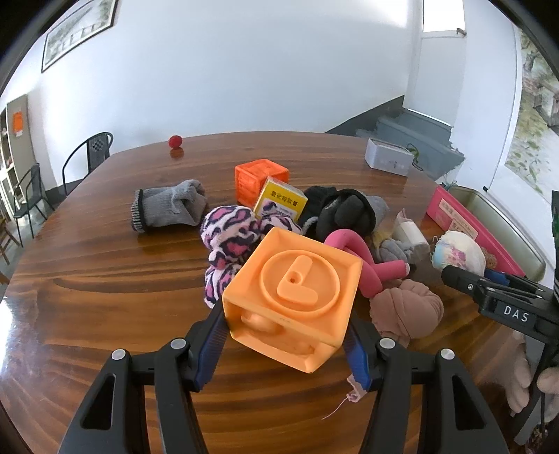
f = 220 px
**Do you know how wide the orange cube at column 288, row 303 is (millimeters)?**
Close to 52 mm.

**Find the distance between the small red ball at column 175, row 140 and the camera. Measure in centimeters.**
Depth: 48.9 cm.

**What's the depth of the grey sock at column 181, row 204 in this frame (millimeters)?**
Somewhere near 219 mm.

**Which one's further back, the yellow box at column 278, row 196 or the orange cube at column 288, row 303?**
The more distant is the yellow box.

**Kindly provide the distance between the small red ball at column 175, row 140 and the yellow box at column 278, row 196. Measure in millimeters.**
Close to 473 mm.

